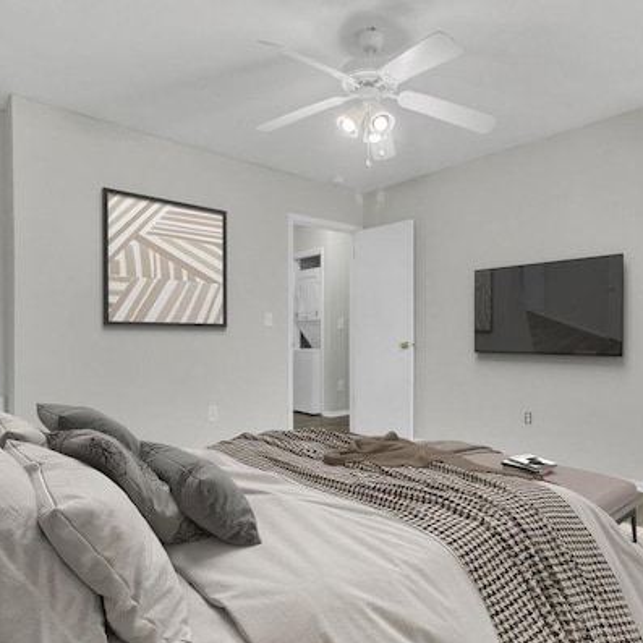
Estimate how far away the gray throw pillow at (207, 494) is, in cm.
119.4
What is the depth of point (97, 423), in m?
1.496
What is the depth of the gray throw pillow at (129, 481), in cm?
115.4
